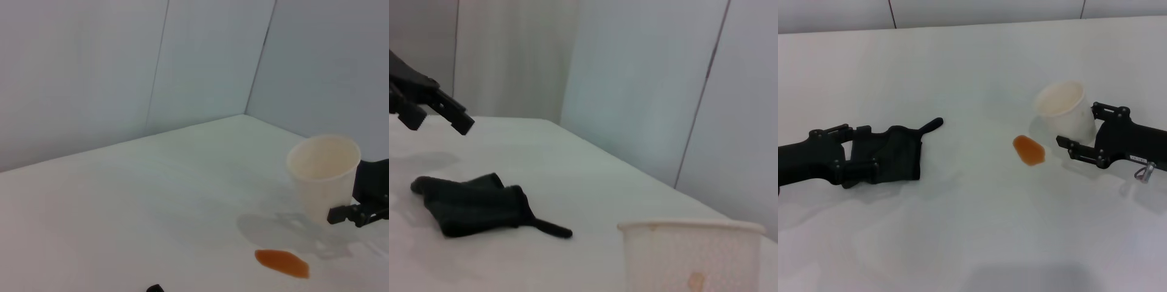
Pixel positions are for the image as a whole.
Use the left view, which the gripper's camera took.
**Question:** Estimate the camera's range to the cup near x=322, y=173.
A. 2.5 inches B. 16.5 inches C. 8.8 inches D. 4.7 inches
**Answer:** B.

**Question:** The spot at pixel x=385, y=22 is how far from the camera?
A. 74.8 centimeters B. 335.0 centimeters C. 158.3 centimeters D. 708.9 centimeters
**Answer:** A.

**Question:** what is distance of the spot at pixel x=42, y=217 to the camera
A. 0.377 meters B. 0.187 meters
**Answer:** A.

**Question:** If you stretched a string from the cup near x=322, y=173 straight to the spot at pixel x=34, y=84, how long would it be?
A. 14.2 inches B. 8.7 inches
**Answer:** A.

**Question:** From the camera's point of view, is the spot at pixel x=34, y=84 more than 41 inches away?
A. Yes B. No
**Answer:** B.

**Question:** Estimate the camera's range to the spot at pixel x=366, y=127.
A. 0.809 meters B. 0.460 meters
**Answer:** A.

